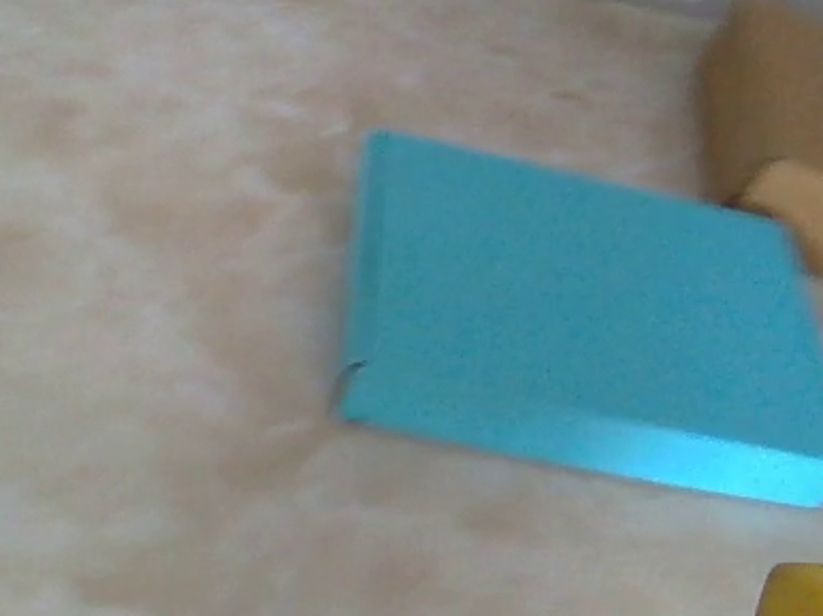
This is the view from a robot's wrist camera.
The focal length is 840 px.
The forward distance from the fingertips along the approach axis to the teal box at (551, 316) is 21.5 cm.
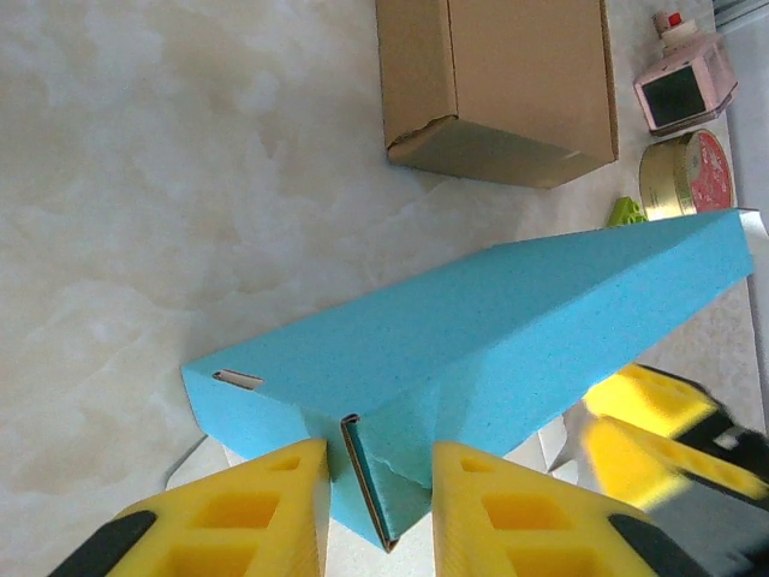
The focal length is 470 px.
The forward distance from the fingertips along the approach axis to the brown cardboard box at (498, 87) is 18.9 cm.
